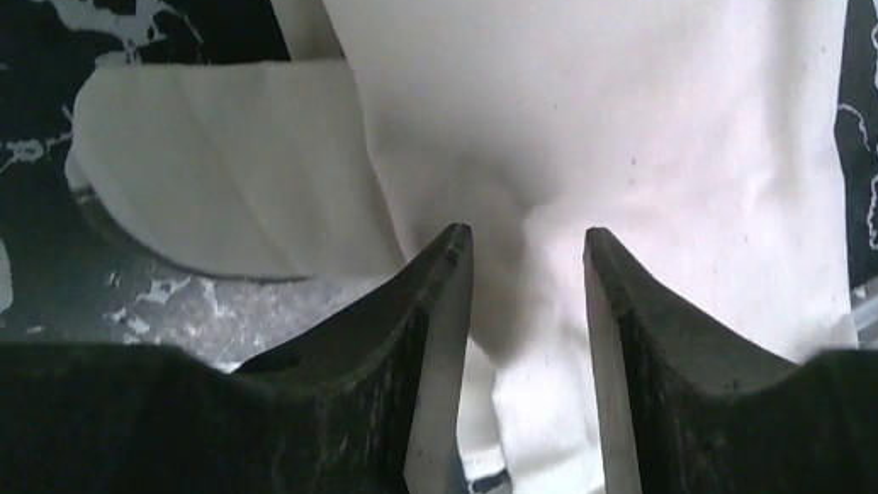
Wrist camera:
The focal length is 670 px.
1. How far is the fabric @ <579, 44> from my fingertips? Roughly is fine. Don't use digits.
Forty-nine millimetres.
